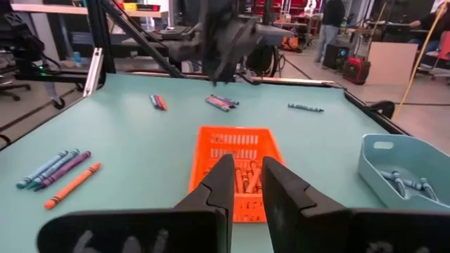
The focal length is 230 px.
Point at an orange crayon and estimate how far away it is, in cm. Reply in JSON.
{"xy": [60, 196], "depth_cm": 27.6}
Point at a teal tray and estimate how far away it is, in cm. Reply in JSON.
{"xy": [392, 152], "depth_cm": 36.3}
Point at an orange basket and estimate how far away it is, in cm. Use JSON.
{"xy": [242, 141], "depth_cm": 35.9}
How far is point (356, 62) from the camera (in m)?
3.555
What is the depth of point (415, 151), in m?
0.351
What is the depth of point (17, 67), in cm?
68.7
